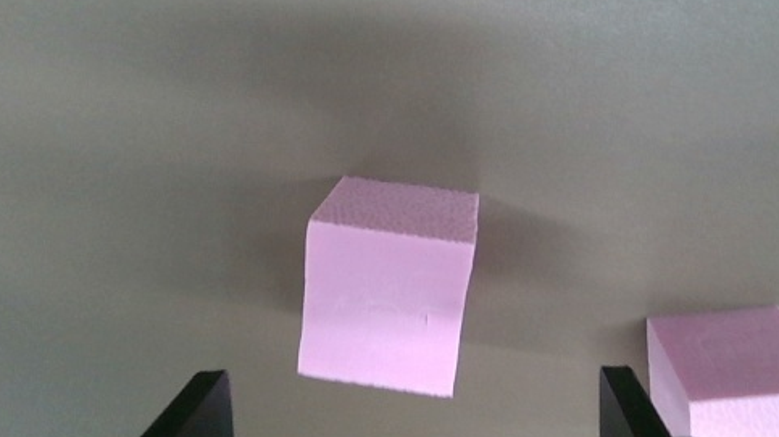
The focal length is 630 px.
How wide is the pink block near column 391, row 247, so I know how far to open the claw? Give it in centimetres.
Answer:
Approx. 5.7 cm
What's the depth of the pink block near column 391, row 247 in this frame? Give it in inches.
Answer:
Approx. 8.6 in
